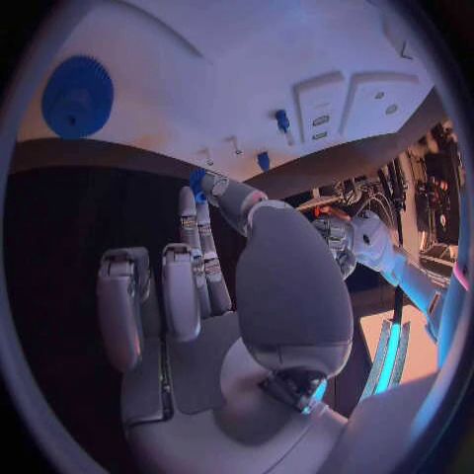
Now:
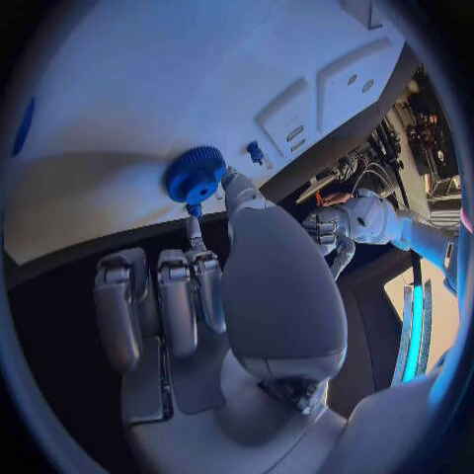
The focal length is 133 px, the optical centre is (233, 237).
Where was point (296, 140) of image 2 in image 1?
[320, 129]
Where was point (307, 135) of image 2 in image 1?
[330, 130]
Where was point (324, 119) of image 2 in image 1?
[348, 122]
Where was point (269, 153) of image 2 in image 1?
[293, 129]
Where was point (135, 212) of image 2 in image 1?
[152, 129]
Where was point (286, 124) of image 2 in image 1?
[317, 107]
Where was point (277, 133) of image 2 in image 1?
[307, 111]
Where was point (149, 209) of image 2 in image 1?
[167, 133]
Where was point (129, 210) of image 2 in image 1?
[148, 123]
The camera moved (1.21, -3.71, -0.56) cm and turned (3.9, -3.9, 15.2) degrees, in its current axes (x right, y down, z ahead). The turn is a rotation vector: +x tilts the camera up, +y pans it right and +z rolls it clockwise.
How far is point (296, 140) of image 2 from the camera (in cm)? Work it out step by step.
Same point in image 1: (320, 129)
Lens distortion: too large to triangulate
Depth by eye ≈ 14.7 cm
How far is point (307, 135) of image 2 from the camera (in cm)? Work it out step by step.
Same point in image 1: (330, 130)
Lens distortion: too large to triangulate
Depth by eye ≈ 14.9 cm
